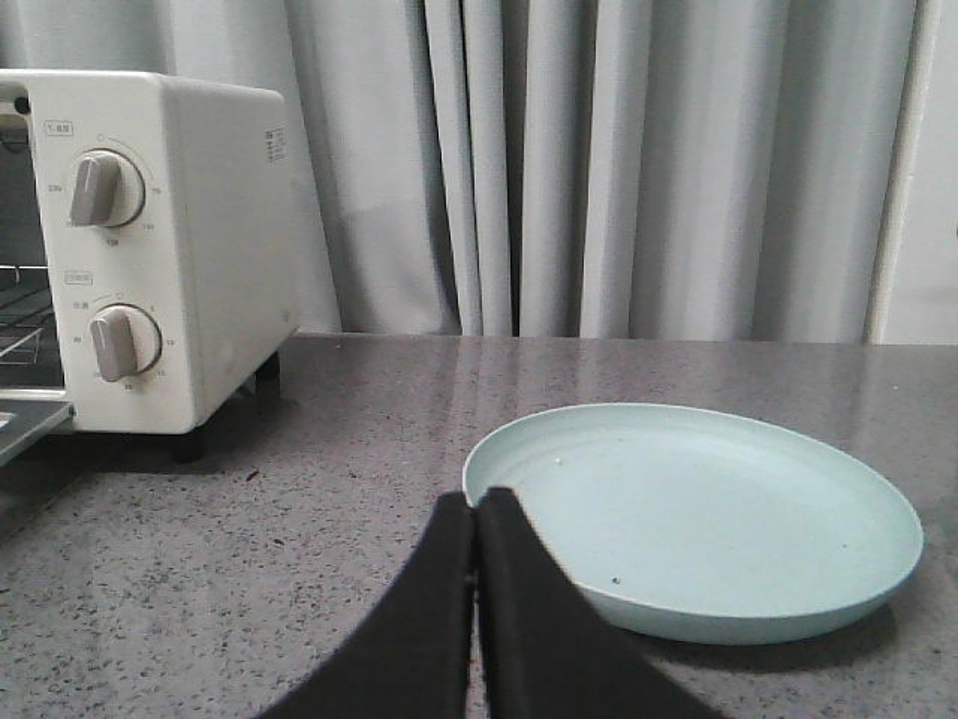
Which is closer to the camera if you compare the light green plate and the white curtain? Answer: light green plate
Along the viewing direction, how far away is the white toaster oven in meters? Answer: 0.357
